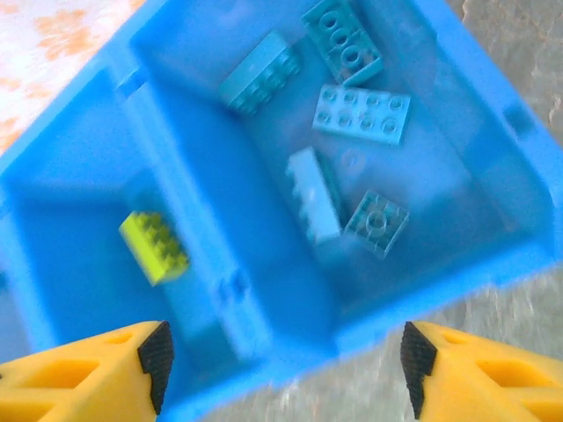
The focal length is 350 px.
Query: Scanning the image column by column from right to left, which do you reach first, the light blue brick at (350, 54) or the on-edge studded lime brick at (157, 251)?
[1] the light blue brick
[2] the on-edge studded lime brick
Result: 1
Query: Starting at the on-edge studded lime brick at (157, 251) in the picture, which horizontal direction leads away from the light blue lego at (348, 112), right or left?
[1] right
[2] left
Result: 2
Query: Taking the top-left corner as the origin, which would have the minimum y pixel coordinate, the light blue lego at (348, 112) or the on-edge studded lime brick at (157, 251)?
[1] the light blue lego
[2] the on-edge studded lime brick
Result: 1
